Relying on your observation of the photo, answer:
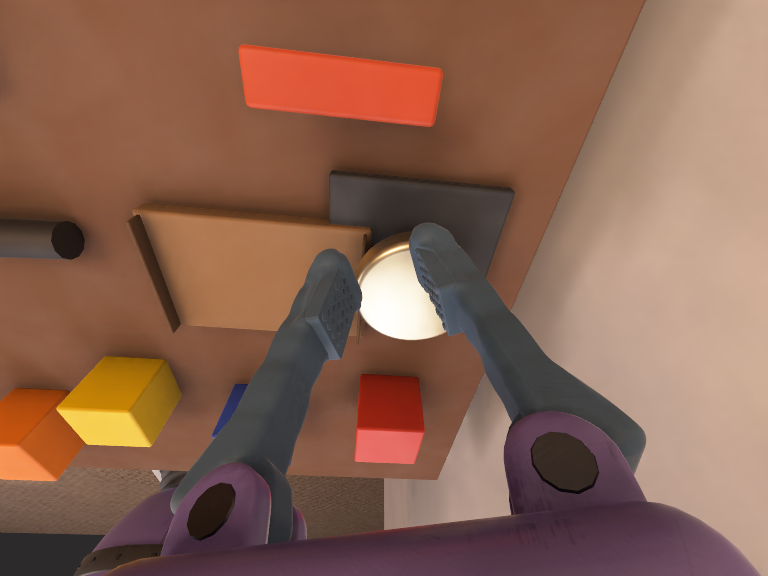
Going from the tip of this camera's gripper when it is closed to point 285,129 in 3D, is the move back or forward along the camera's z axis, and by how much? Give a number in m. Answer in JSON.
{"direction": "forward", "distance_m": 0.021}

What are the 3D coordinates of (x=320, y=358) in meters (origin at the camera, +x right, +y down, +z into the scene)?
(-0.022, 0.024, 0.108)

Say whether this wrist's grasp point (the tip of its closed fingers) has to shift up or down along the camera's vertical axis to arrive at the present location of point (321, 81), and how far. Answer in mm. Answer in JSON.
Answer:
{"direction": "up", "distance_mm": 61}

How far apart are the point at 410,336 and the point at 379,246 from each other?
0.058 metres

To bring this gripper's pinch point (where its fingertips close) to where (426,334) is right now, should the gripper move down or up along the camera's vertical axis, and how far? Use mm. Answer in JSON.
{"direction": "down", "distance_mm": 36}

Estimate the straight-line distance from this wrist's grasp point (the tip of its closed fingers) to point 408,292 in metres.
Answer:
0.032

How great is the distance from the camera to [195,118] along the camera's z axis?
0.153 metres

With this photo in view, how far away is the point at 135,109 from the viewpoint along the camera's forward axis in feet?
0.494

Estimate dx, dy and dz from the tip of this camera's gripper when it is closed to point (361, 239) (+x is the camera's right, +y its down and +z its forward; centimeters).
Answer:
(-1.3, -1.8, 4.3)

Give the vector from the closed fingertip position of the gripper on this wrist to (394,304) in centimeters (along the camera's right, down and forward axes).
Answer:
(0.5, 1.8, 3.1)

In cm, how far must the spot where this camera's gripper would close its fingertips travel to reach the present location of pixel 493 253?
8.6

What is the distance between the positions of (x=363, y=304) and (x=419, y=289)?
31 millimetres

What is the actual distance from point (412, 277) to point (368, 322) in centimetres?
3.8

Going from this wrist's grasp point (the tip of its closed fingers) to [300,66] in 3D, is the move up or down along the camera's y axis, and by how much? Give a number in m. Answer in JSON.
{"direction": "up", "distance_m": 0.064}

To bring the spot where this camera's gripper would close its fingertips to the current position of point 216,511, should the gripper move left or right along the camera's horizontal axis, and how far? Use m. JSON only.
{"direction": "left", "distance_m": 0.032}

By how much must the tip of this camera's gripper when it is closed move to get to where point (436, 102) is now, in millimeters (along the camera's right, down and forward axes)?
(18, -56, -25)

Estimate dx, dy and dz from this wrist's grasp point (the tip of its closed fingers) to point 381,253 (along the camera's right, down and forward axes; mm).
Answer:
(-1, -7, 15)

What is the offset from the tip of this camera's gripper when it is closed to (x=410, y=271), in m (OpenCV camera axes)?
(0.013, 0.001, 0.019)

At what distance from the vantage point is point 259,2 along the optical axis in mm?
129

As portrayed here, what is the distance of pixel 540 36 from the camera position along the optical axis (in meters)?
0.136
